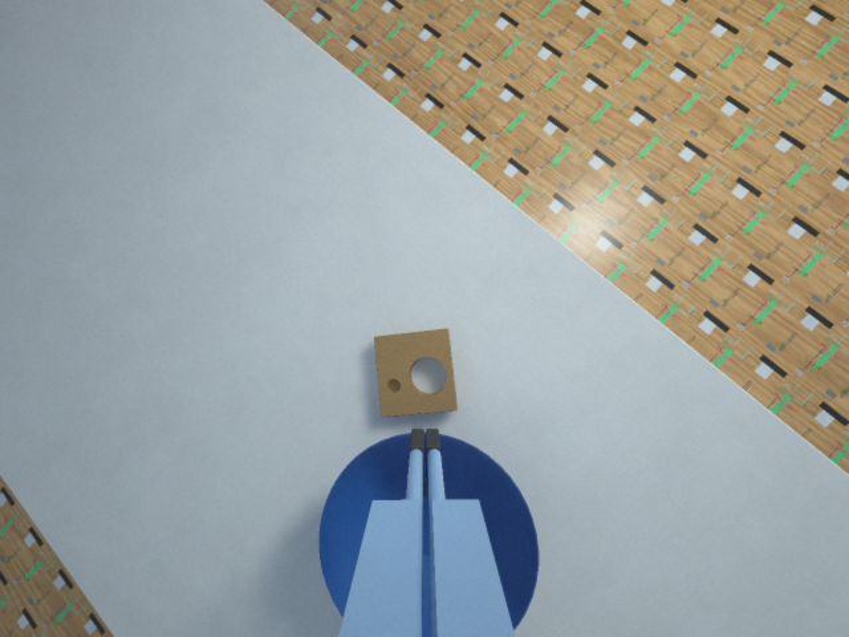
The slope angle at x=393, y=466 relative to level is 51 degrees.
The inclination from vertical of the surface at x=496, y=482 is 33 degrees.
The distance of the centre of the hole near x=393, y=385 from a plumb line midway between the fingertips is 48 mm.
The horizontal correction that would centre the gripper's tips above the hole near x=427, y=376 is 32 mm.
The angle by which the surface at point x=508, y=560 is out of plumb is 34 degrees.
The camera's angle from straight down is 9 degrees.
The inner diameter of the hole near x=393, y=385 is 13 mm.
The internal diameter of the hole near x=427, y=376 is 35 mm.
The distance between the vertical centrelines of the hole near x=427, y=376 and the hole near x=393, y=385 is 33 mm.
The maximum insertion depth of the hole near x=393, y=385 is 5 mm.
